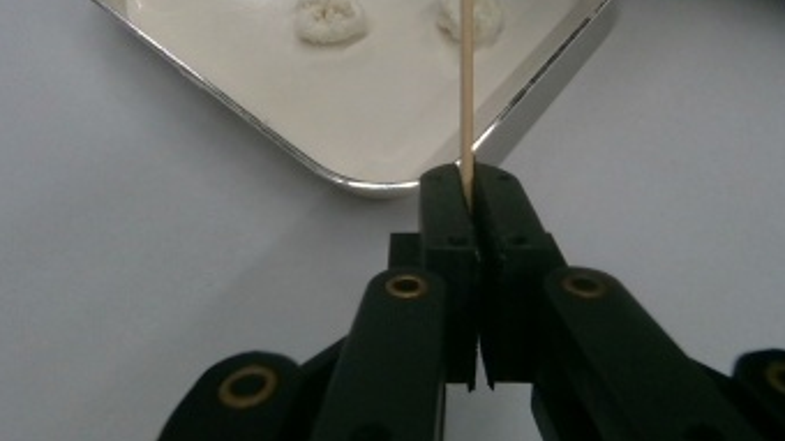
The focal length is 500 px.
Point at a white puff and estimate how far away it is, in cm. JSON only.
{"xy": [331, 21], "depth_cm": 16.8}
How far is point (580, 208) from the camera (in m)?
0.152
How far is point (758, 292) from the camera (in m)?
0.142
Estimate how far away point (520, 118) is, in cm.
16.8
